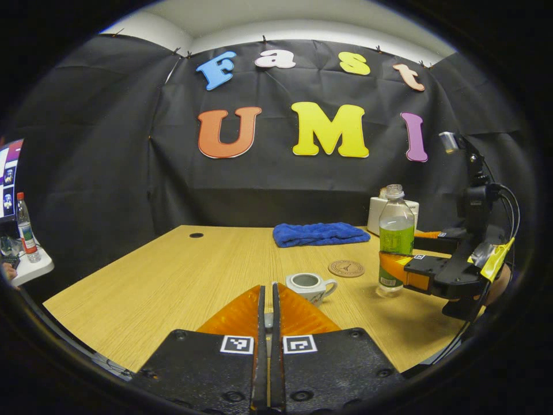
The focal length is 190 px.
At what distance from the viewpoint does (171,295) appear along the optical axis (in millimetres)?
253

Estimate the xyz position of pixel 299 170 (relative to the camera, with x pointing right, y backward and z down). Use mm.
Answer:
(95, -748, -173)

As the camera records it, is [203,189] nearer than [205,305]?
No

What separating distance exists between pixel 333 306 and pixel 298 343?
0.238 m

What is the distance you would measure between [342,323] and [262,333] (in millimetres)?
203

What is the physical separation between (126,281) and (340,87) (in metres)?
1.159

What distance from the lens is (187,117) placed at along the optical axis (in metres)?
0.744

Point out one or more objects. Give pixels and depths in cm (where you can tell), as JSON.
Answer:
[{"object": "white toaster", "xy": [375, 212], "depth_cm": 63.5}, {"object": "monitor", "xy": [3, 178]}, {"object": "wooden table", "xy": [174, 276], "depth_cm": 32.5}, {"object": "uncapped water bottle", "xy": [395, 236]}, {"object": "small white teapot", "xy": [309, 286], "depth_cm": 24.7}, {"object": "folded blue cloth", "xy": [319, 234], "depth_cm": 56.5}]

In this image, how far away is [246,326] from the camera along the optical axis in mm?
81

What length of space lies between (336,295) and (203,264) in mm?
309

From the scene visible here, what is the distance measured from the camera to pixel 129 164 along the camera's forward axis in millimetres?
628

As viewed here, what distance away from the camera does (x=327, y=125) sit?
2.376ft

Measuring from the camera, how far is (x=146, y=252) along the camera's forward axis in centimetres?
41.9

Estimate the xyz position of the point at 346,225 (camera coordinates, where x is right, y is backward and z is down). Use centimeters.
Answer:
(25.9, -64.1, 7.5)

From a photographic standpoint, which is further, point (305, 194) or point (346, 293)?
point (305, 194)

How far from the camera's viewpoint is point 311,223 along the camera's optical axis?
2.518 ft

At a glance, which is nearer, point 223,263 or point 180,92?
point 223,263

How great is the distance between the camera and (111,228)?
54.2cm
